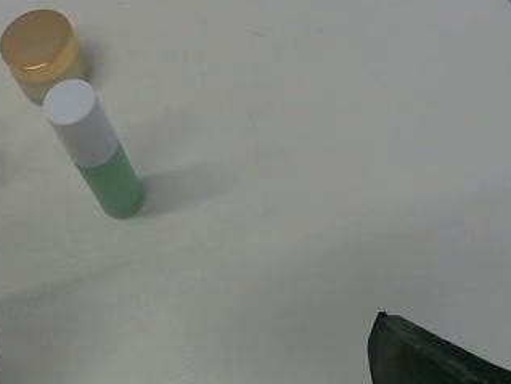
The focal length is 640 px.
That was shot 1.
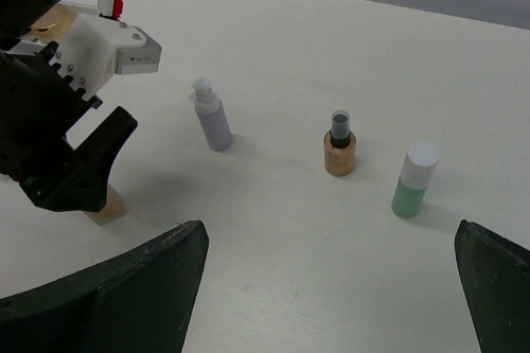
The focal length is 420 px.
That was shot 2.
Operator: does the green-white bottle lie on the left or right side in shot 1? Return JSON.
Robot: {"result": "left"}
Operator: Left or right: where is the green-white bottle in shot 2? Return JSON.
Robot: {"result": "right"}
